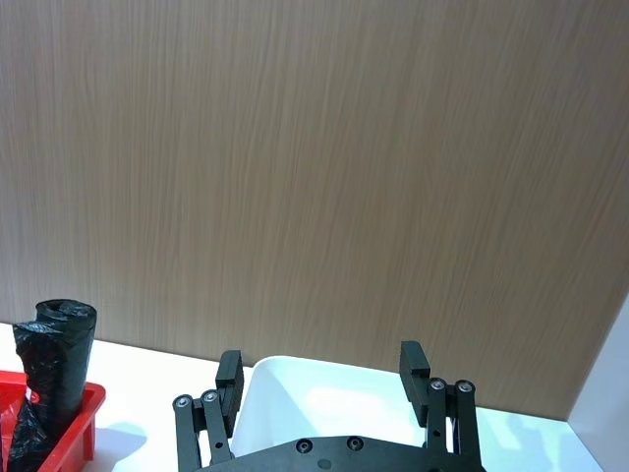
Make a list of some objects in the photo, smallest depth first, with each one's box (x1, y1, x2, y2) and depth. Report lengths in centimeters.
- black plastic bag roll: [8, 300, 96, 472], 30.4 cm
- white plastic bin: [231, 356, 601, 472], 39.0 cm

